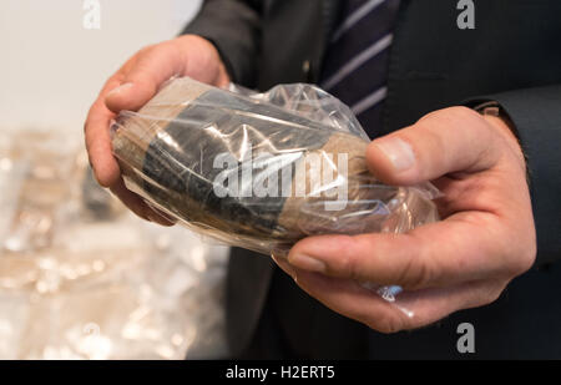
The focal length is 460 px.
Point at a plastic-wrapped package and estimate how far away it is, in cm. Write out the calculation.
Pixel: (261, 165)
Edge pixels: (111, 130), (433, 204)
Span in the image = sqrt((433 - 111)^2 + (204 - 130)^2) = 330 px
Real span: about 17.5 cm
Depth = focal length * real span / span in the image = 460 * 17.5 / 330 = 24.4 cm
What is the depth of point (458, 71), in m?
0.326
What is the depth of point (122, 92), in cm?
29.8
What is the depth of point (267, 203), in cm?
23.0
